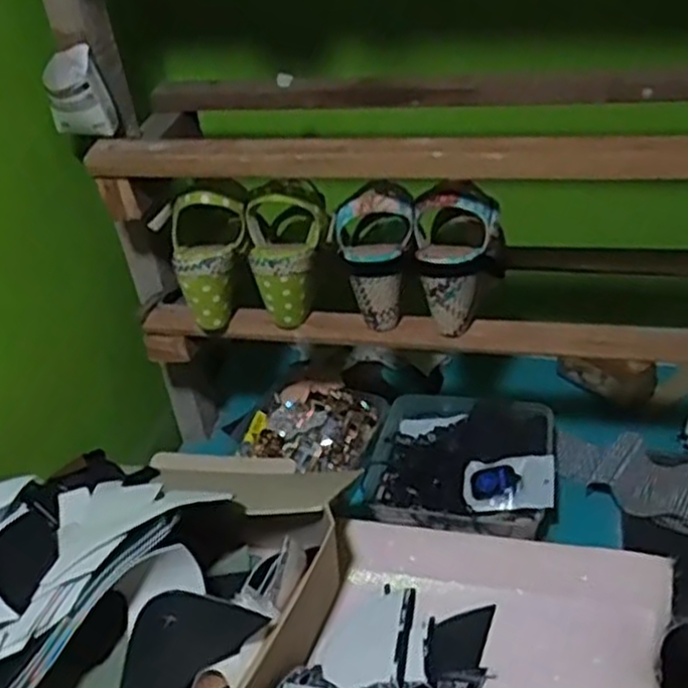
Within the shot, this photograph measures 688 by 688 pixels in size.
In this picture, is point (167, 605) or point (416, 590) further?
point (416, 590)

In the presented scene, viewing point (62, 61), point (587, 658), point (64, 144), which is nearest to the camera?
point (587, 658)

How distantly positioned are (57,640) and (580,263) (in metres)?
0.68

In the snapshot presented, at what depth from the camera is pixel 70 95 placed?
765 millimetres

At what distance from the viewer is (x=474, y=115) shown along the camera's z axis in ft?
2.83

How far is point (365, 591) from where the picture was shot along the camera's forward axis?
70.1 centimetres

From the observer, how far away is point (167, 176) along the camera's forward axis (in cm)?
77.7

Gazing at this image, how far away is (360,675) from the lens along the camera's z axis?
631mm

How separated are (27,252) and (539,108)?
21.79 inches

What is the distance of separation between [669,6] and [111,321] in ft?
2.31

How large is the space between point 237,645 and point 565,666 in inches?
10.62

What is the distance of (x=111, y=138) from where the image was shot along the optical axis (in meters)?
0.81

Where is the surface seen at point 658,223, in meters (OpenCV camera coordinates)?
(0.353, -0.136, 0.895)

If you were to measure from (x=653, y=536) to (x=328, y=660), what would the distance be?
42.6 centimetres

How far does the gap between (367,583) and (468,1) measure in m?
0.73

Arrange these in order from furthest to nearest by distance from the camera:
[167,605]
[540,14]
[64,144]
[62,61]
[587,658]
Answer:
[540,14], [64,144], [62,61], [587,658], [167,605]

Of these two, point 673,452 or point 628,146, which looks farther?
point 673,452

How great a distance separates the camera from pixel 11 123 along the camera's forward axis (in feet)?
2.62

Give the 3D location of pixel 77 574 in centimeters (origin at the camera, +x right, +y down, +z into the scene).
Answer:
(-18.1, 15.7, 54.2)

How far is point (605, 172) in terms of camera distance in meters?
0.70

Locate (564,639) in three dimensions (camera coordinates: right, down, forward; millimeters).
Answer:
(182, 244, 656)

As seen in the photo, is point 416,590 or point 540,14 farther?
point 540,14

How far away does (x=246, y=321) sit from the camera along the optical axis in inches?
34.36
